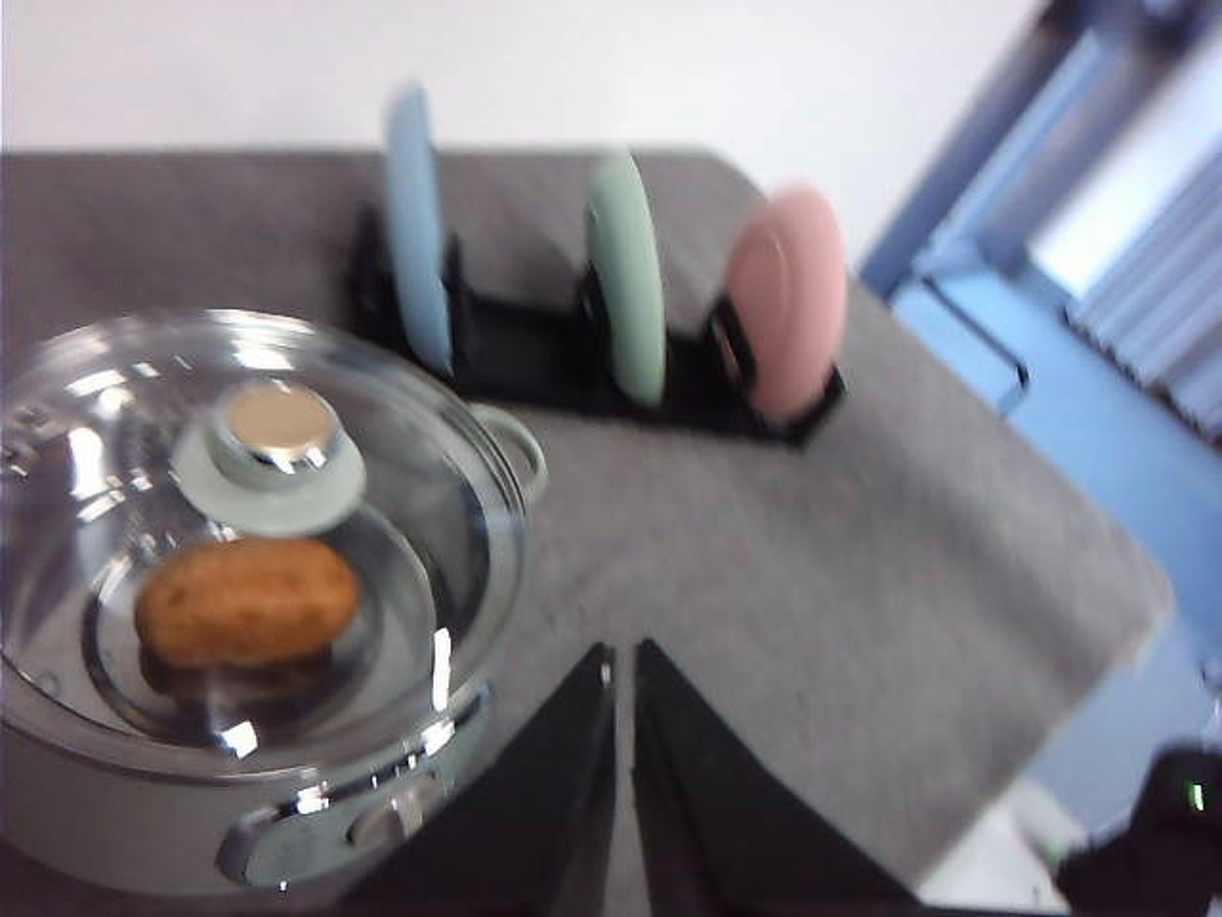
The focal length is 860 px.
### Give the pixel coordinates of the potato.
245,602

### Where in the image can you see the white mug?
I don't see the white mug anywhere in the frame.

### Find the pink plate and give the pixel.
787,298

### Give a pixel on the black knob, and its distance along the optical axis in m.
I can't spot any black knob.

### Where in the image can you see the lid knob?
279,432

